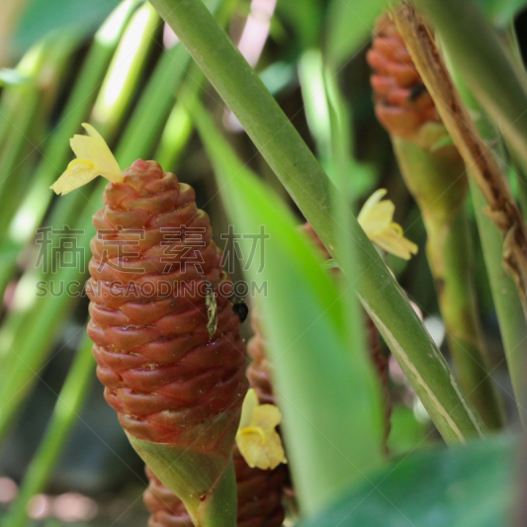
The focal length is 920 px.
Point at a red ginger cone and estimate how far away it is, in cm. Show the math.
Position in the image: (167, 335)
Opposite edges: (134, 163), (203, 522)
Apparent size = √((203 - 134)² + (522 - 163)²) = 366 px
True size ≈ 15.1 cm
Distance from the camera = focal length × true size / apparent size = 920 × 15.1 / 366 = 38.0 cm
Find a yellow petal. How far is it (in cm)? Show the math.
Position in the image: (88, 162)
Opposite edges: (60, 193), (106, 142)
Apparent size = √((106 - 60)² + (193 - 142)²) = 69 px
True size ≈ 2.8 cm
Distance from the camera = focal length × true size / apparent size = 920 × 2.8 / 69 = 37.3 cm
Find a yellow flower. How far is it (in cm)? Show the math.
Position in the image: (259, 433)
Opposite edges: (251, 388), (266, 469)
Apparent size = √((266 - 251)² + (469 - 388)²) = 82 px
True size ≈ 3.9 cm
Distance from the camera = focal length × true size / apparent size = 920 × 3.9 / 82 = 43.8 cm
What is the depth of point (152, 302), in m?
0.371
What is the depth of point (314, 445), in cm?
25.4
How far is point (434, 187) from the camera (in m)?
0.521
